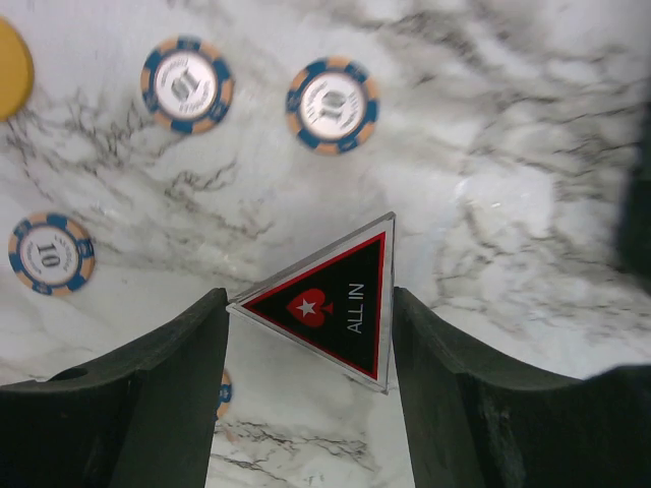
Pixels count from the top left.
From where the picture was taken, the spot at <188, 22> is about 170 millimeters away.
In this image, the depth of the spot at <148, 419> is roughly 79 millimeters.
The actual distance between the spot at <282, 425> and the spot at <111, 287> is close to 108 millimeters.
The Euclidean distance from the spot at <214, 31> to the spot at <148, 419> measures 157 millimeters.
